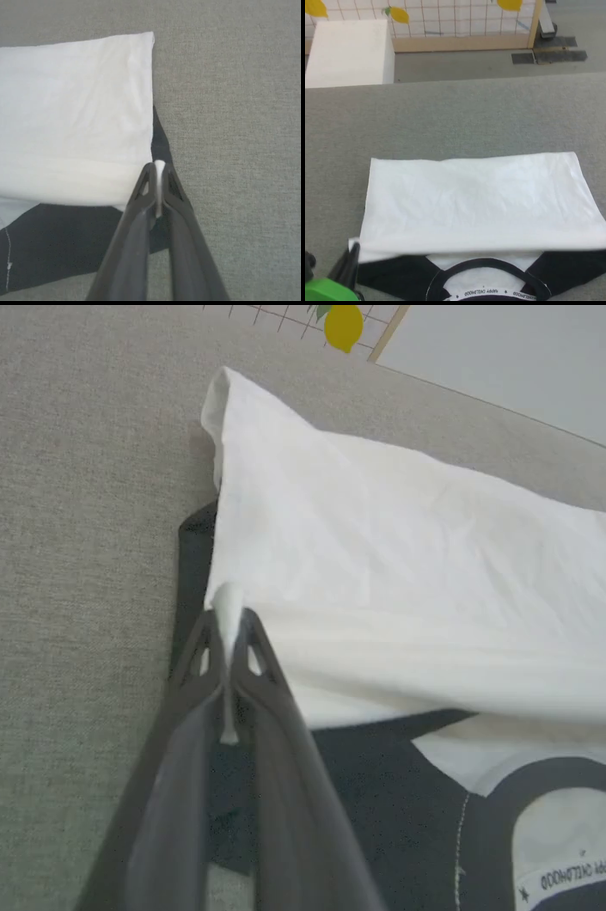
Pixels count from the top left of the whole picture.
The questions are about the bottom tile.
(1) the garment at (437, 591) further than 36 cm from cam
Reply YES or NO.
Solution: NO
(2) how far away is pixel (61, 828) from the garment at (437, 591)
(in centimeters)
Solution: approximately 19.0 cm
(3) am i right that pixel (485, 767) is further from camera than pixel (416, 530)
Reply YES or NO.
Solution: NO
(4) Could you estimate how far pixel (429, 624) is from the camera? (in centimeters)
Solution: approximately 20.8 cm
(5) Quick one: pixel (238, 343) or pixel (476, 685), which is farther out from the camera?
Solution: pixel (238, 343)
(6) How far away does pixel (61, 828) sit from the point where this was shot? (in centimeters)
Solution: approximately 12.3 cm
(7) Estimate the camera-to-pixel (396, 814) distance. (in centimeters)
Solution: approximately 17.0 cm
